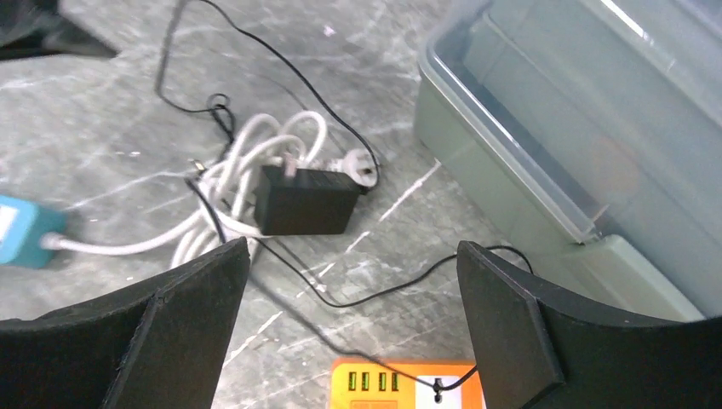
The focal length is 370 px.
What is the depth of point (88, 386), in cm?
6.4
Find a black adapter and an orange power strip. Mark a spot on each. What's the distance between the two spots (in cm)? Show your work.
Black adapter: pixel (306, 200), depth ≈ 27.3 cm
Orange power strip: pixel (367, 387), depth ≈ 26.5 cm
Offset in the image plane ≈ 14.1 cm
Depth offset = 27.3 − 26.5 = 0.8 cm
Distance = √(offset in the image plane² + depth offset²) = √(14.1² + 0.8²) = 14.1 cm
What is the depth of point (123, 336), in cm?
7.3
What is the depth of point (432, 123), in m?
0.307
